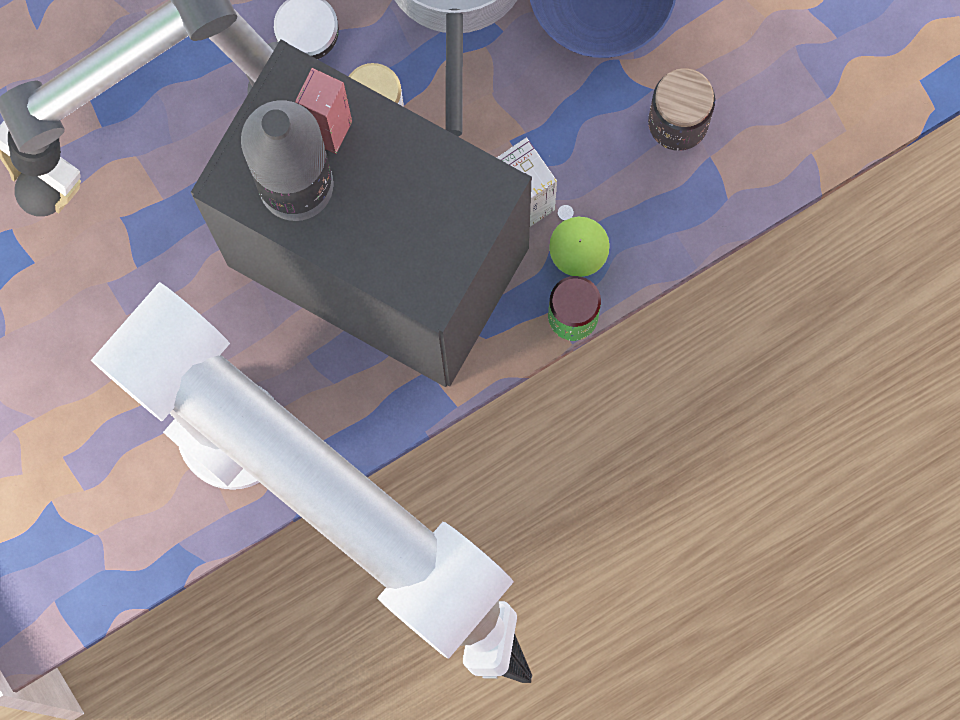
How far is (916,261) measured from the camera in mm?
4519

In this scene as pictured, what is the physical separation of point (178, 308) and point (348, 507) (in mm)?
298

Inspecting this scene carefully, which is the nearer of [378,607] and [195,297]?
[195,297]

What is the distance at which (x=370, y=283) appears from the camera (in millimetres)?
3434

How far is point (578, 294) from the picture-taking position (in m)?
3.76

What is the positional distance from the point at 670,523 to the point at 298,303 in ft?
2.81

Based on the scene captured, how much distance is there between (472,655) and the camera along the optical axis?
3.52 m

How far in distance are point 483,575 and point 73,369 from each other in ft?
2.53

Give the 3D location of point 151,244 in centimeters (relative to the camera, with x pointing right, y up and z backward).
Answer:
(-43.5, 15.3, -390.1)

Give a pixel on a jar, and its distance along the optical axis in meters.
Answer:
(681,109), 3.775 meters

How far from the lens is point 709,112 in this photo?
12.422ft

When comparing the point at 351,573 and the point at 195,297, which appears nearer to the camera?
the point at 195,297

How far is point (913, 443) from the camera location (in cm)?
447.6

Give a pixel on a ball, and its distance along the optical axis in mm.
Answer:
(36, 195), 3765 mm

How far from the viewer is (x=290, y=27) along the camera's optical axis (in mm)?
3907

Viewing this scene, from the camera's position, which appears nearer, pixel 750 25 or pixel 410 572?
pixel 410 572

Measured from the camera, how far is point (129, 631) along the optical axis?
14.577 feet

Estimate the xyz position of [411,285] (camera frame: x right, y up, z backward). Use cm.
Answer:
(-8.0, 8.7, -343.3)

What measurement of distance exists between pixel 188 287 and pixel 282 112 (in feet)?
2.57
